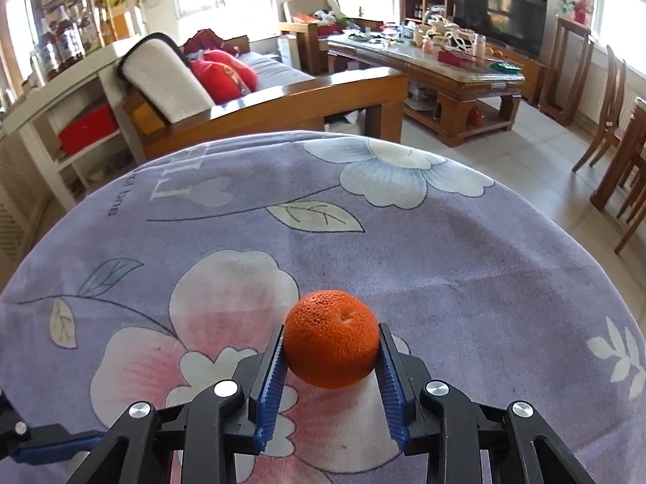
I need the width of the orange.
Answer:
3.4 cm
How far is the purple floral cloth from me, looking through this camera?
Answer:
14.8 cm
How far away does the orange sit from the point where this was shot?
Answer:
9.6 cm
